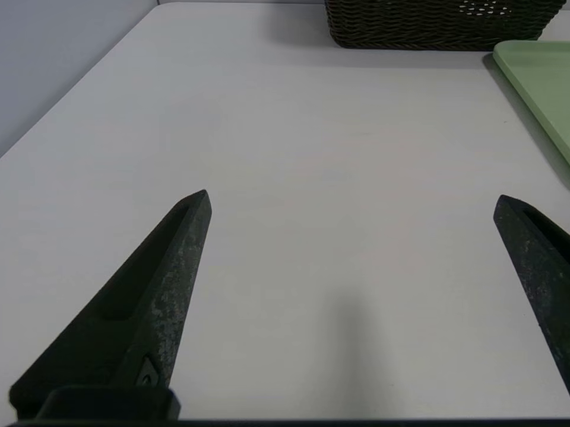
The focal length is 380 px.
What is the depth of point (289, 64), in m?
0.408
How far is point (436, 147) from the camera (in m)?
0.301
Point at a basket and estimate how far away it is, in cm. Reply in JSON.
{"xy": [373, 24], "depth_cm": 41.0}
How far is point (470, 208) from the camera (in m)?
0.253
